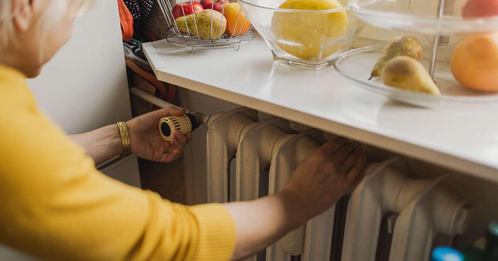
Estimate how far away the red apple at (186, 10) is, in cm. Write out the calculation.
Edge pixels: (171, 13), (201, 3)
True size ≈ 7.1 cm
Apparent size = sqrt((201 - 171)^2 + (13 - 3)^2) = 32 px
Focal length ≈ 400 px
Distance from the camera = focal length * true size / apparent size = 400 * 7.1 / 32 = 88.8 cm
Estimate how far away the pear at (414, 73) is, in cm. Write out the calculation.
Edge pixels: (380, 78), (439, 88)
True size ≈ 8.2 cm
Apparent size = sqrt((439 - 380)^2 + (88 - 78)^2) = 60 px
Distance from the camera = focal length * true size / apparent size = 400 * 8.2 / 60 = 54.7 cm
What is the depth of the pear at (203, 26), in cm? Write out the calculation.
Edge pixels: (174, 23), (226, 23)
True size ≈ 11.3 cm
Apparent size = 226 - 174 = 52 px
Distance from the camera = focal length * true size / apparent size = 400 * 11.3 / 52 = 86.9 cm
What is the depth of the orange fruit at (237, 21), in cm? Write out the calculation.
Edge pixels: (236, 2), (236, 36)
True size ≈ 7.8 cm
Apparent size = 36 - 2 = 34 px
Distance from the camera = focal length * true size / apparent size = 400 * 7.8 / 34 = 91.8 cm
